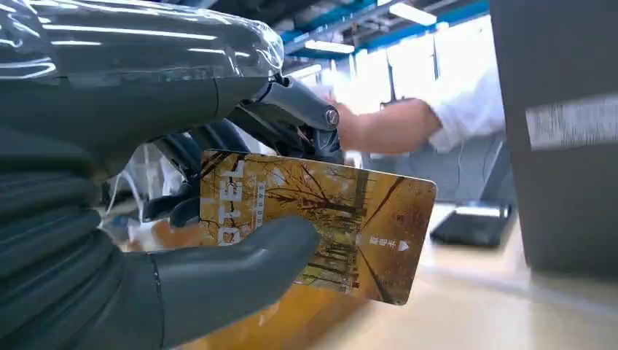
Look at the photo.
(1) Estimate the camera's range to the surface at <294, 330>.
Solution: Looks like 24.7 centimeters.
